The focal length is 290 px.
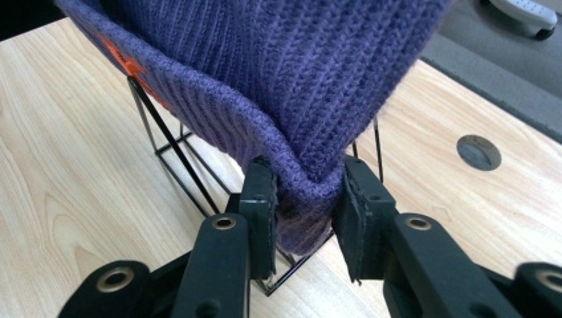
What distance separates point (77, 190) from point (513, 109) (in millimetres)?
1428

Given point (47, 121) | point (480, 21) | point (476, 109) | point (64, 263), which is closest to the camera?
point (64, 263)

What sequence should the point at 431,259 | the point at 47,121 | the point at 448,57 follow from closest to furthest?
the point at 431,259 → the point at 47,121 → the point at 448,57

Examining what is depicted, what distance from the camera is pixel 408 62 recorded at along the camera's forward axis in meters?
0.065

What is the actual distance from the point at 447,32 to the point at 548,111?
55.0cm

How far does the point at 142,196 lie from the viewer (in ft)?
0.957

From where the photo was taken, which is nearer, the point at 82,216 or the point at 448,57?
the point at 82,216

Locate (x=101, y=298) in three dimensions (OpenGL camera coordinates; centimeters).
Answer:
(-3.1, -2.5, -5.0)

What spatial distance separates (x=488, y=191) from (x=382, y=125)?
13.1 cm

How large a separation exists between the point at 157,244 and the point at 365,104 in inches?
10.08

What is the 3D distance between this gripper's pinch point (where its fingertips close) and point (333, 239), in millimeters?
181

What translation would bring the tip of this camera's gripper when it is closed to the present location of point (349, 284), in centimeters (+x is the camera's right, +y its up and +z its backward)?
(5.2, -10.4, -14.1)

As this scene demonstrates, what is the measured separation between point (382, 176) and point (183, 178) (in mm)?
211

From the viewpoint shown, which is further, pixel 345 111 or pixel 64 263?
pixel 64 263

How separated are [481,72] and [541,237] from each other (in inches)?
48.19

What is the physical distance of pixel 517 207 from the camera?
0.295m

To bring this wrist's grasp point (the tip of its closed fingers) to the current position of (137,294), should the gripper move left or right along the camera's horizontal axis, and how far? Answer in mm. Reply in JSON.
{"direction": "left", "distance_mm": 35}

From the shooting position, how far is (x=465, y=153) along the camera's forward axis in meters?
0.329

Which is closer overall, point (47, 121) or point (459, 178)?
point (459, 178)

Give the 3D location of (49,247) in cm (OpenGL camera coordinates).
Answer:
(-21.3, -8.2, -26.4)

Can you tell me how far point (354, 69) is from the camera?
6.8cm

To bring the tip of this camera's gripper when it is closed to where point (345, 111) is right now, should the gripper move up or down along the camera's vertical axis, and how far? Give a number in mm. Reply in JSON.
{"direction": "up", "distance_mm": 18}

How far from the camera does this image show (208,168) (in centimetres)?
30.8

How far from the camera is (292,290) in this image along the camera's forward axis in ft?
0.819

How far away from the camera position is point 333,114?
7.4 cm

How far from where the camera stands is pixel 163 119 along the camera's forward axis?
341mm

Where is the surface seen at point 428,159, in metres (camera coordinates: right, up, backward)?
(0.166, -0.001, -0.322)
